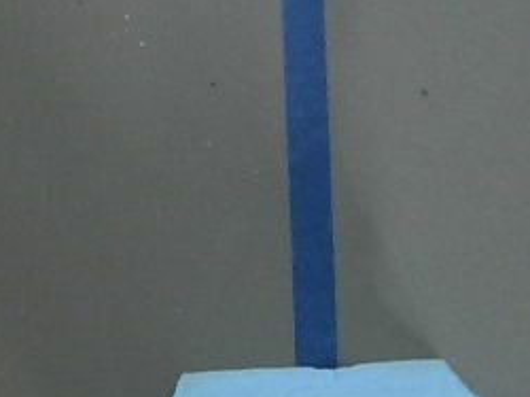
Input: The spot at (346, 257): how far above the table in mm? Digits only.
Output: 0
